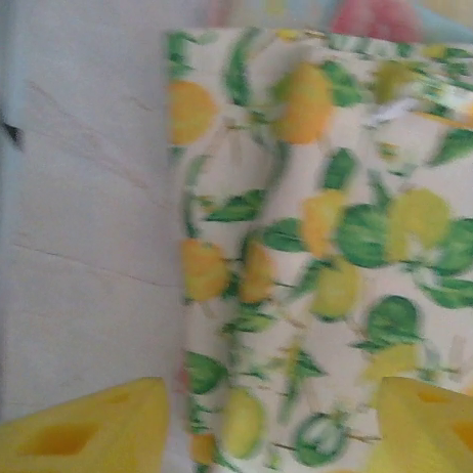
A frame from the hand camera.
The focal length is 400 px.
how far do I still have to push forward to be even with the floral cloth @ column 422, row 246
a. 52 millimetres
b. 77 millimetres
a.
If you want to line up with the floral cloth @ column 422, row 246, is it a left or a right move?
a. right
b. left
a.
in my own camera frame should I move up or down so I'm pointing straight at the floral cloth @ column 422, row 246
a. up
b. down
a.
